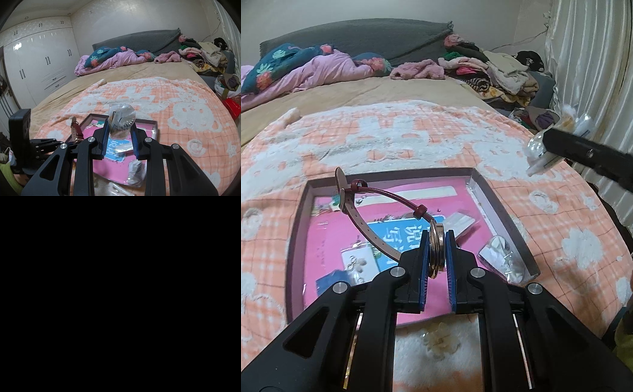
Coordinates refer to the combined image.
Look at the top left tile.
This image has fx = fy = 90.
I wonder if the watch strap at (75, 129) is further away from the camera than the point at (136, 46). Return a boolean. False
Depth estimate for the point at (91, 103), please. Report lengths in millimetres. 583 millimetres.
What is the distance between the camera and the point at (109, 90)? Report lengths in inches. 27.7 inches.
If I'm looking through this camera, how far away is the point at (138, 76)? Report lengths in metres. 0.847 metres.
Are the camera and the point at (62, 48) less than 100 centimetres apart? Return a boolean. False
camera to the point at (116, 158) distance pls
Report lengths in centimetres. 24.5 centimetres.
